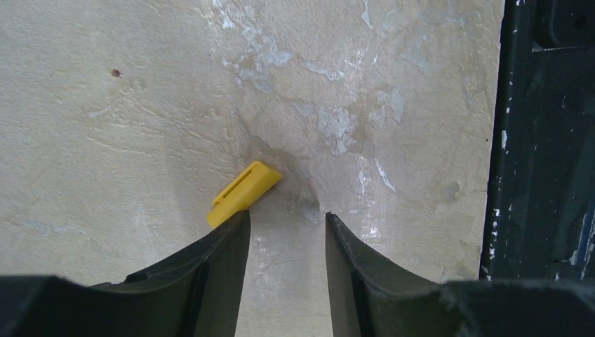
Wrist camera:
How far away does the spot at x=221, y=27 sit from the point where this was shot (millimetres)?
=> 132mm.
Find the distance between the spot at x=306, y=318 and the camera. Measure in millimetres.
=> 180mm.
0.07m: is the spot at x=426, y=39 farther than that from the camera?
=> Yep.
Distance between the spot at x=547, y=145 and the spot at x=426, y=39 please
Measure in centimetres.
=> 9.3cm.
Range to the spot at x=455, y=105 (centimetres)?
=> 15.7cm.
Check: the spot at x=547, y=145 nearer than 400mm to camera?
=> Yep.
